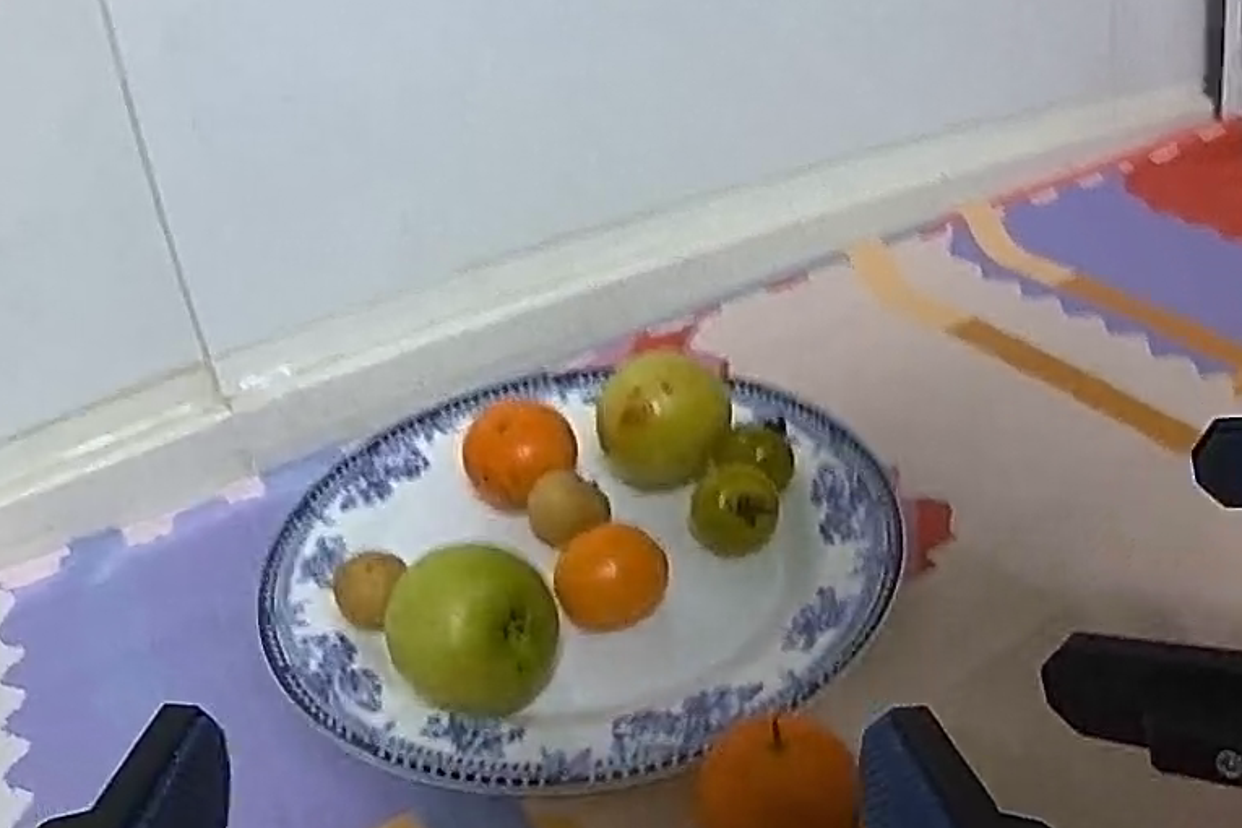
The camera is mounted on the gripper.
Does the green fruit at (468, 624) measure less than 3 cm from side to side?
No

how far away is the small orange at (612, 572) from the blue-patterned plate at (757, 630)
5 cm

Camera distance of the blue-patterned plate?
29 cm

